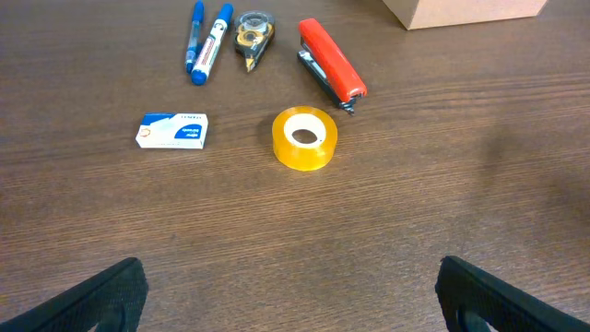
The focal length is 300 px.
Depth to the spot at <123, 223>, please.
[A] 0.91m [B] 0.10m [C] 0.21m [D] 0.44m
C

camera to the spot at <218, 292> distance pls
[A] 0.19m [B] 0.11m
A

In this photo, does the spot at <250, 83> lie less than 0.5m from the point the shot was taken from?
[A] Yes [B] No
A

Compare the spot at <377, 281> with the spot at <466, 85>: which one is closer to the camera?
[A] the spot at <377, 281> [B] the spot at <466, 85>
A

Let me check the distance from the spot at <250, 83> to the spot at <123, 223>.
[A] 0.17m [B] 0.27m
A

